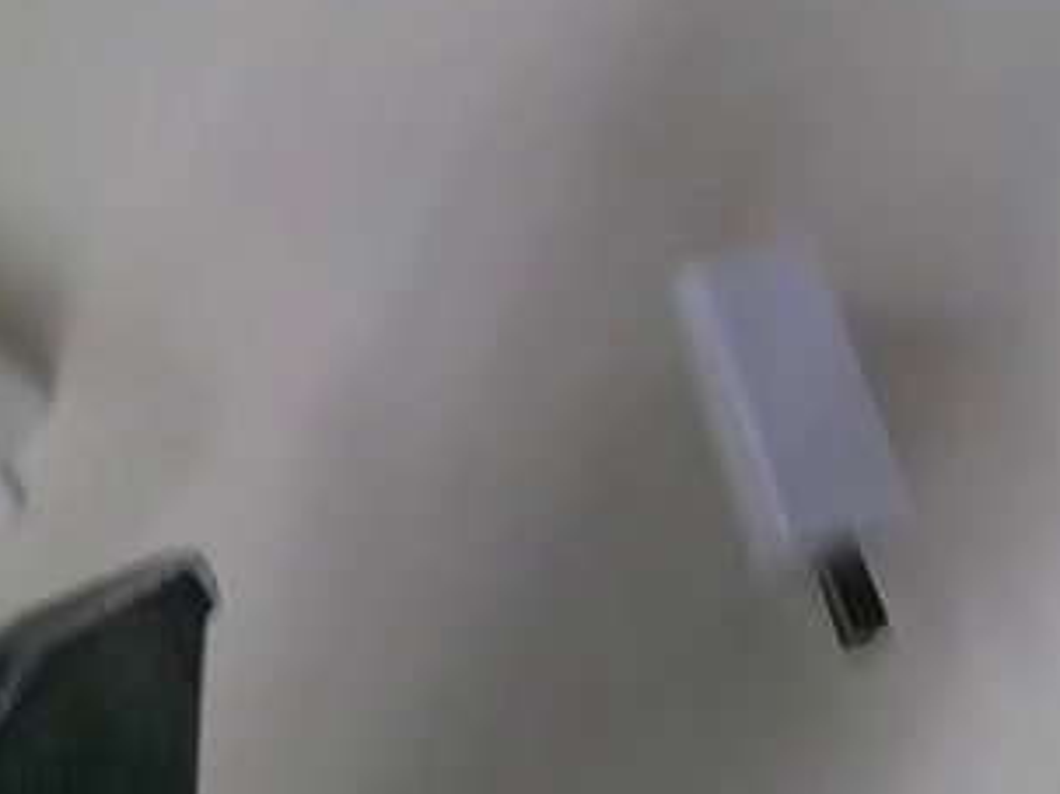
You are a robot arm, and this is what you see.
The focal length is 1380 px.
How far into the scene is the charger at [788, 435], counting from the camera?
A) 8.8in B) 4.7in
A) 8.8in
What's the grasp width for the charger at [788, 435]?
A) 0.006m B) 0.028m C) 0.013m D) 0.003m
B) 0.028m
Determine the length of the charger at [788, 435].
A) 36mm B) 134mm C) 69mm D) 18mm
C) 69mm
